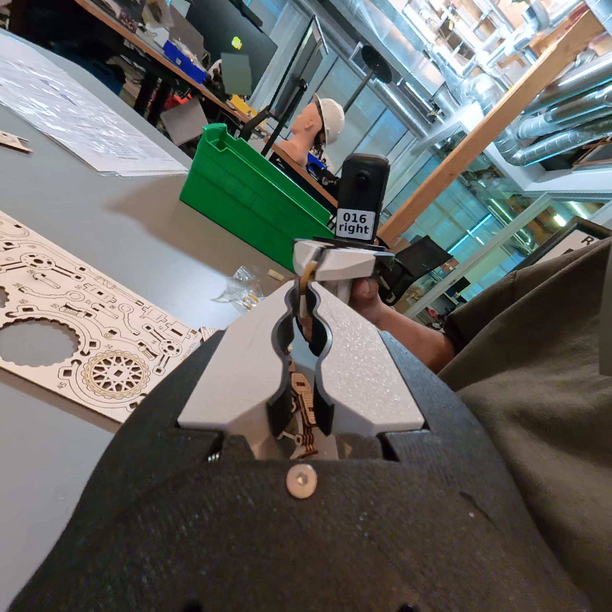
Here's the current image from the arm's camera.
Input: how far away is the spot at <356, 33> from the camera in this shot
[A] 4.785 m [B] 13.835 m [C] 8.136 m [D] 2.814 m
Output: A
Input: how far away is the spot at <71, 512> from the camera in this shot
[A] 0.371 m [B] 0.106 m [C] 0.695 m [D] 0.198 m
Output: B
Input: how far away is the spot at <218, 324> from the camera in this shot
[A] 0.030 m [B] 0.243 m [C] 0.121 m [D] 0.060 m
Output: B
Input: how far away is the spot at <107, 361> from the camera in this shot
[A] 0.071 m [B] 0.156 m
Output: B
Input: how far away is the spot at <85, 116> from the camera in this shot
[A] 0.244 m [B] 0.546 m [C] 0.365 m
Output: C
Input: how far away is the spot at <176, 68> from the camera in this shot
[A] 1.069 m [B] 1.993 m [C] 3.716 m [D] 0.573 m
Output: B
